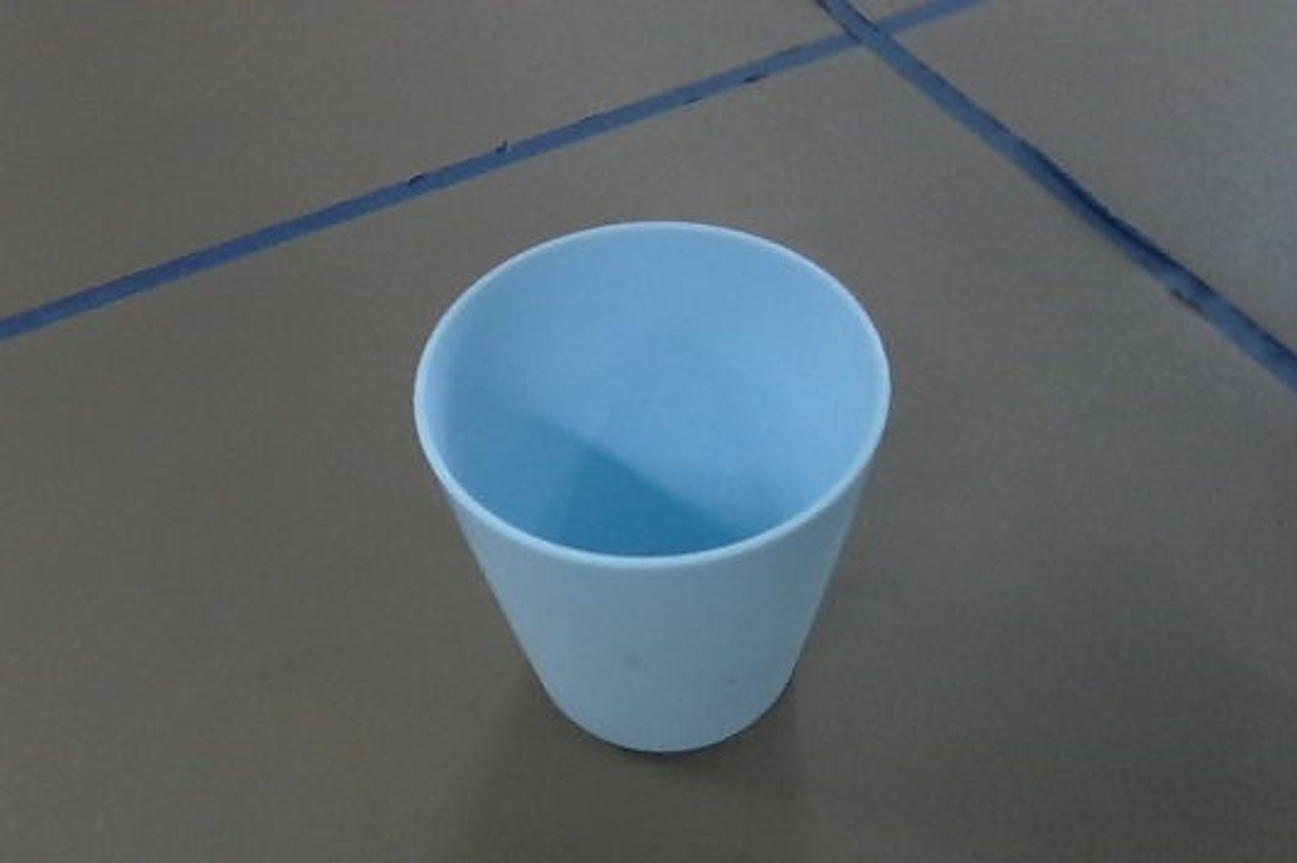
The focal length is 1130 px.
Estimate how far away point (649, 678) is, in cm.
21.4
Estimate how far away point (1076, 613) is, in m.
0.256
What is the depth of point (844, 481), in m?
0.180
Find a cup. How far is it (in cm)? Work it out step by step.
Pixel: (649, 401)
Endpoints: (570, 234), (792, 677)
Apparent span = sqrt((792 - 570)**2 + (677 - 234)**2) = 496 px
True span ~ 10.1 cm
Depth = focal length * true span / apparent span = 1130 * 10.1 / 496 = 23.0 cm
